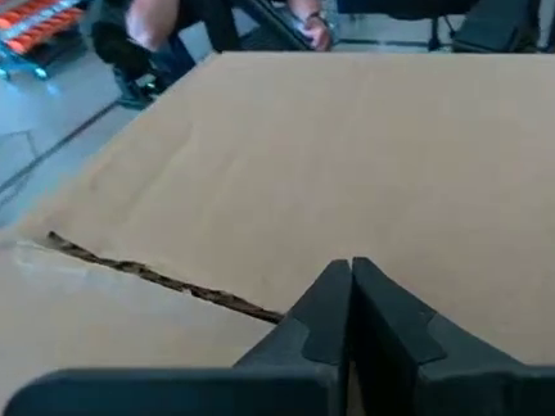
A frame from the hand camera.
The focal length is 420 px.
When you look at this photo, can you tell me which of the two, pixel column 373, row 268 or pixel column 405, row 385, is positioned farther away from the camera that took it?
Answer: pixel column 373, row 268
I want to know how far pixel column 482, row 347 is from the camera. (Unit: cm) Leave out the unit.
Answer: 6.0
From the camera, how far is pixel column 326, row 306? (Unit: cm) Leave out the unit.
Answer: 7.5
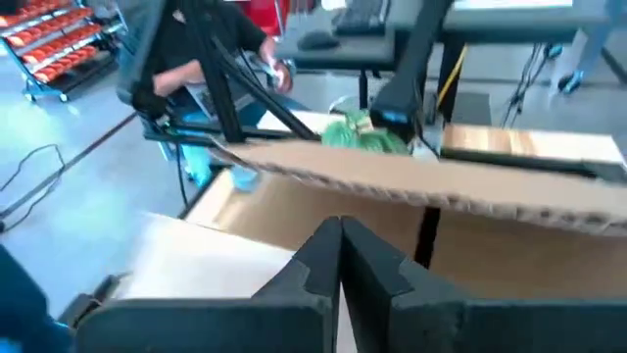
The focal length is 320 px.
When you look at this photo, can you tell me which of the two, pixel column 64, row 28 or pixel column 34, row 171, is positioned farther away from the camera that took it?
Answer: pixel column 64, row 28
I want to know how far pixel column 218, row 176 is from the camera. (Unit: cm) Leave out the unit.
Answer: 70.4
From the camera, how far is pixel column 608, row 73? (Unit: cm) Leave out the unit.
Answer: 202.8
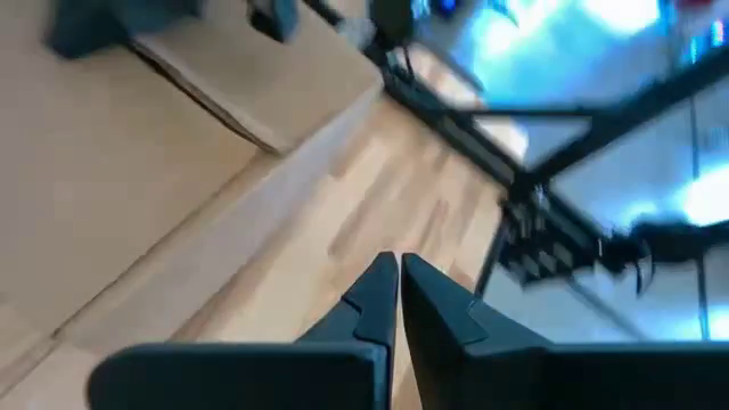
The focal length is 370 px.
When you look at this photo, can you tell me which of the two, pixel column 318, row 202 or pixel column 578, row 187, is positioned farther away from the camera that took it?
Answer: pixel column 578, row 187
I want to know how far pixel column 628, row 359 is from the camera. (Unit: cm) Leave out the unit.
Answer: 3.5
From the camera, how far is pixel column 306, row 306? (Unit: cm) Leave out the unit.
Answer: 46.5
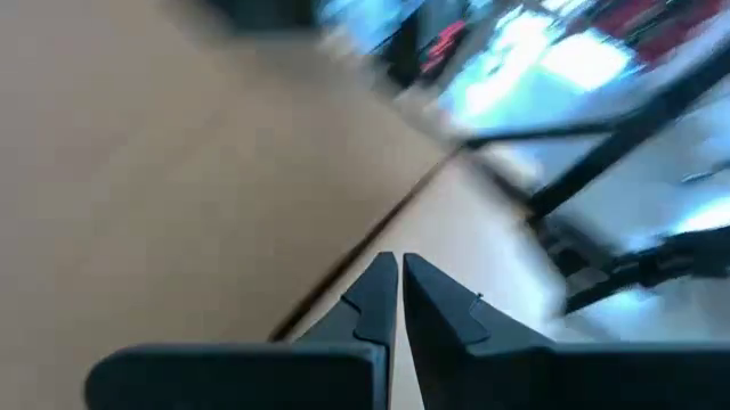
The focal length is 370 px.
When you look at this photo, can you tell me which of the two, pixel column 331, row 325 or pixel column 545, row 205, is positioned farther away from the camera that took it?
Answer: pixel column 545, row 205
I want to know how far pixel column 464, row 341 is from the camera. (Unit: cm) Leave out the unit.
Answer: 6.0
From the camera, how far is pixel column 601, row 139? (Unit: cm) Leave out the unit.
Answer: 56.2
